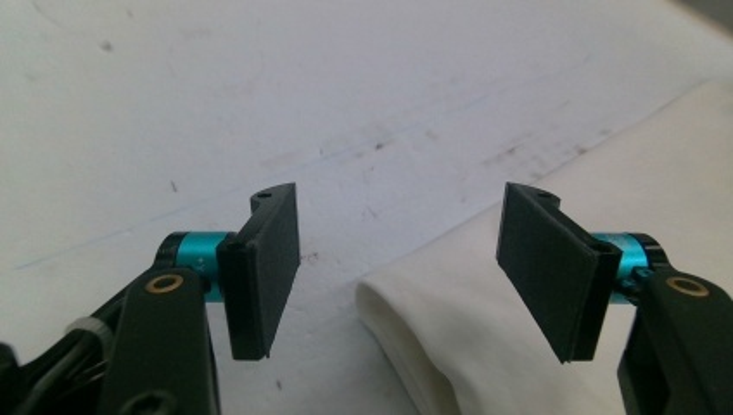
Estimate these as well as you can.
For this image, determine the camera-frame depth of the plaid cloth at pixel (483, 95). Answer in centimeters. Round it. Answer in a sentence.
This image doesn't seem to have a plaid cloth in it.

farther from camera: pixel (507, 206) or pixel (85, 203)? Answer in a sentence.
Between pixel (85, 203) and pixel (507, 206), the one that lies farther from the camera is pixel (85, 203).

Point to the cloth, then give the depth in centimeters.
(484, 331), 14 centimetres

